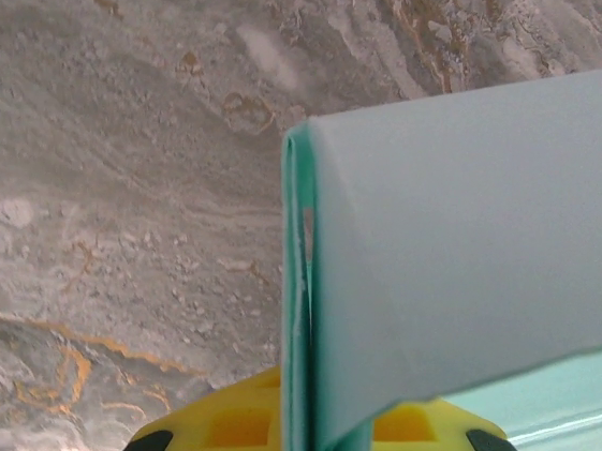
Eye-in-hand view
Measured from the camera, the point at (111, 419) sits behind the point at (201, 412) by 10 cm.
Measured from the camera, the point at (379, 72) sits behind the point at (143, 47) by 4 cm.
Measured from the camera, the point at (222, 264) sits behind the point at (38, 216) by 3 cm.
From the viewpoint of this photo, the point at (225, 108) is 18 cm away.
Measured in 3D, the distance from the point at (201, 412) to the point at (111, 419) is 13 cm.
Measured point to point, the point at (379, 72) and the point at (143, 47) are 11 cm apart.
